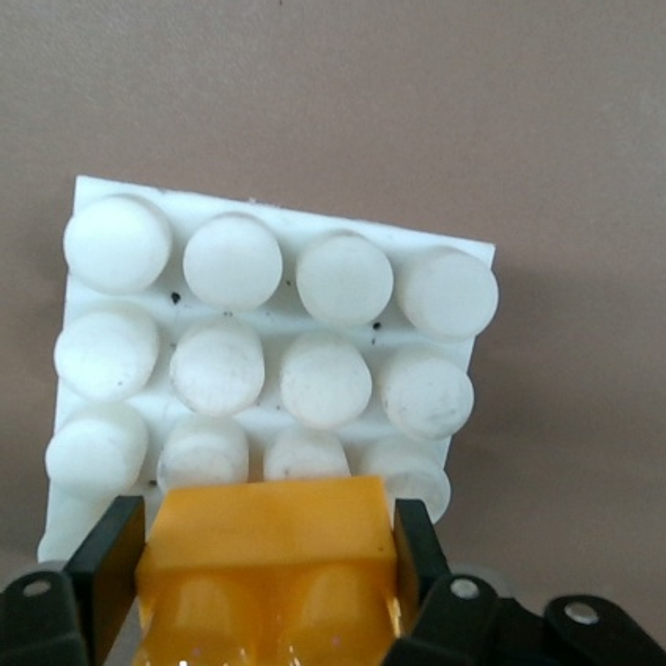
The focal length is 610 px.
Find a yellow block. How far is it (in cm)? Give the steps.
Location: (262, 572)
Edge pixels: (137, 571), (394, 571)
Size in pixels = 394 - 137 = 257 px
Real size: about 5.8 cm
Distance = focal length * real size / size in pixels = 610 * 5.8 / 257 = 13.8 cm
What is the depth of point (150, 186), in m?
0.183
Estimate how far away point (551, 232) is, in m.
0.197
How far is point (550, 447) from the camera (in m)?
0.215
